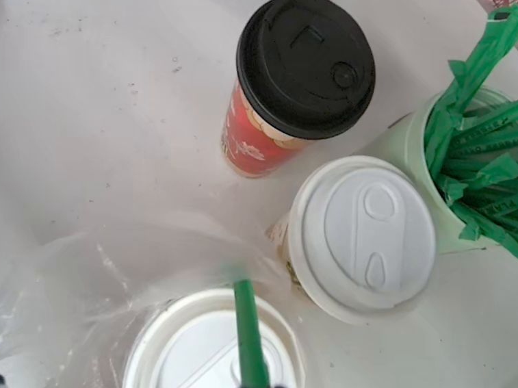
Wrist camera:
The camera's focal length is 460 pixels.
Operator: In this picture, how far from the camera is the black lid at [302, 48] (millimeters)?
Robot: 274 mm
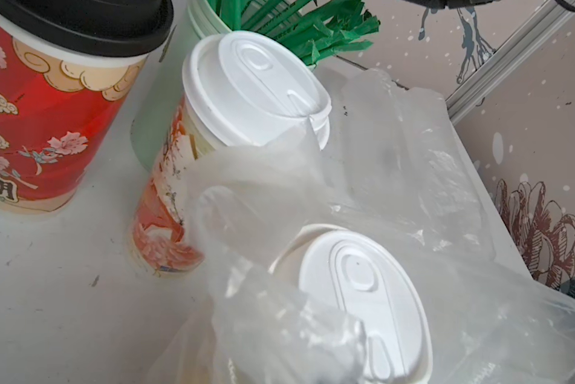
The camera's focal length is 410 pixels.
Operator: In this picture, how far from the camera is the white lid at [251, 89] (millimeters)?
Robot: 209 mm
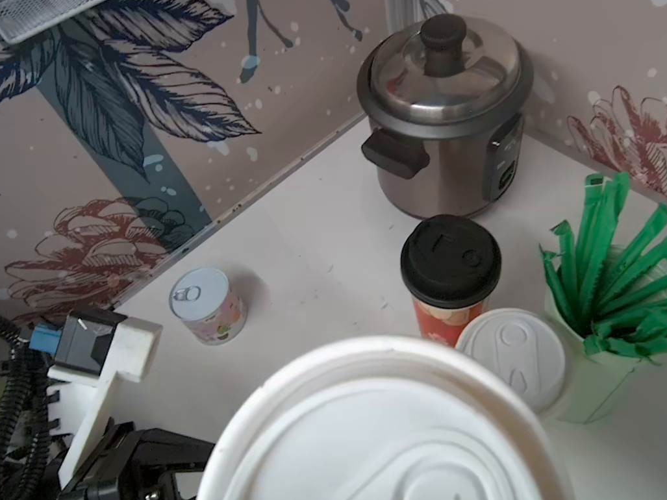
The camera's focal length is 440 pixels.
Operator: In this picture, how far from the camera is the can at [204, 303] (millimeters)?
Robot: 529 mm
